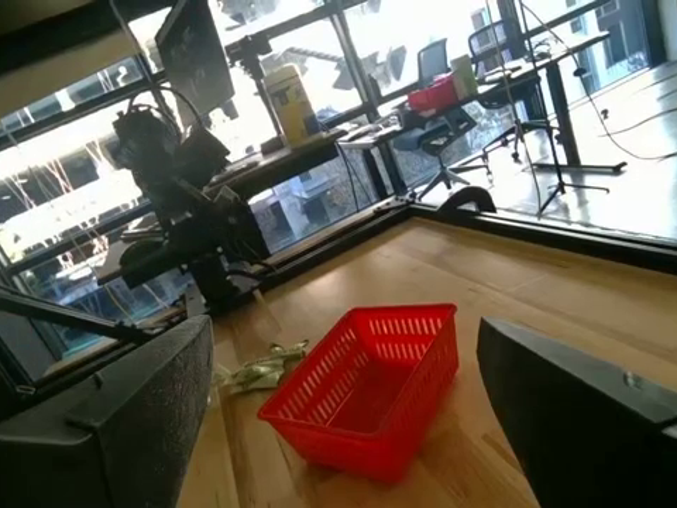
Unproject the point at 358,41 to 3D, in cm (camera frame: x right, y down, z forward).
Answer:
(13.3, -143.0, 309.7)

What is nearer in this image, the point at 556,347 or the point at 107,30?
the point at 556,347

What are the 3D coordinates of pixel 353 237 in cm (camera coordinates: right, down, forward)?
(2.5, -2.8, 81.2)

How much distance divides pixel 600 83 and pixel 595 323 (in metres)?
4.268

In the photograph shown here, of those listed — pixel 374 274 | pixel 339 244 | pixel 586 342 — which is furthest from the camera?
pixel 339 244

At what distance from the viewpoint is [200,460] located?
0.408 metres

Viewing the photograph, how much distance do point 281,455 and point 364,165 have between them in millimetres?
2697

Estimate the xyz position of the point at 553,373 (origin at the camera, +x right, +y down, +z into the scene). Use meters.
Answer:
(0.037, 0.021, 0.081)

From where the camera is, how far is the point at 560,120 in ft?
9.440

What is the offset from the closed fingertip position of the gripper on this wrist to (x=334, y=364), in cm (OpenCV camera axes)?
(-0.7, 8.1, 30.3)

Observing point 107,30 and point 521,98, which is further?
point 521,98

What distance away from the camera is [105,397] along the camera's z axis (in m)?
0.065

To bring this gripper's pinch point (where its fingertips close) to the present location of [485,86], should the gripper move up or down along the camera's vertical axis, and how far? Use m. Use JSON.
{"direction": "up", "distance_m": 0.945}

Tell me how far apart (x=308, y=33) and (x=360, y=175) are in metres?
0.996

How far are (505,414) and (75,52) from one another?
3.169 metres

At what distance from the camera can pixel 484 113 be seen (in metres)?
3.299

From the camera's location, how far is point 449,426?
34.3 cm

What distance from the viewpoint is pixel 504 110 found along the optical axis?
326.8 cm

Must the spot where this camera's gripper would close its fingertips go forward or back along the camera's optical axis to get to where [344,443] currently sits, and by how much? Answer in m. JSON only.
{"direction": "forward", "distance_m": 0.192}

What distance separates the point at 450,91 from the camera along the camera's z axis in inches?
99.78

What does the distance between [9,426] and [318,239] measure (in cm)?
81.1

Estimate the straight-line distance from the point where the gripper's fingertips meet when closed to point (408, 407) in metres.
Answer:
0.223

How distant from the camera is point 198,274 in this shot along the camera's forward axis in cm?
71.7

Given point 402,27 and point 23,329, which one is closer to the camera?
point 23,329

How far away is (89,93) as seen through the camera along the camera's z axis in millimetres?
2767

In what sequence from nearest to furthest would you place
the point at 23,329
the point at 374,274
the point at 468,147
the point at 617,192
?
the point at 374,274 → the point at 23,329 → the point at 617,192 → the point at 468,147

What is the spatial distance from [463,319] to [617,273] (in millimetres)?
144
